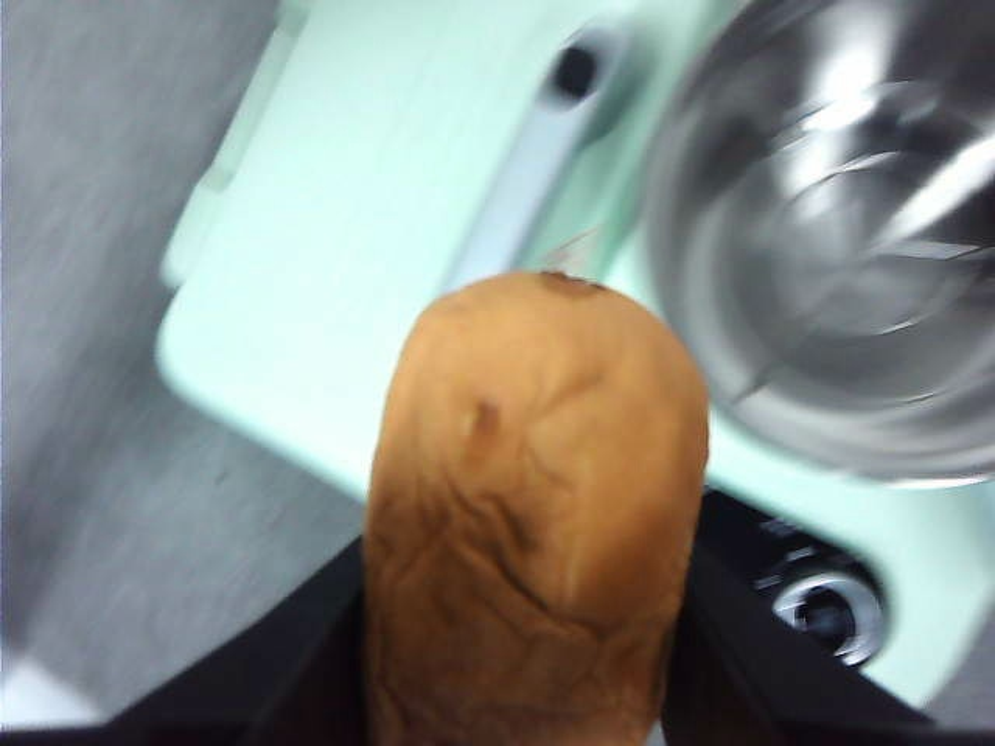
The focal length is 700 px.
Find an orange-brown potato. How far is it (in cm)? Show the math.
Pixel: (544, 446)
Endpoints: (369, 496), (691, 540)
Apparent size = √((691 - 369)² + (540 - 496)²) = 325 px
Actual size ≈ 4.0 cm
Depth = focal length · actual size / apparent size = 700 · 4.0 / 325 = 8.6 cm
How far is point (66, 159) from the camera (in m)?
0.441
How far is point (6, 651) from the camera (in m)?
0.421
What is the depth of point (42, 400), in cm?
43.0
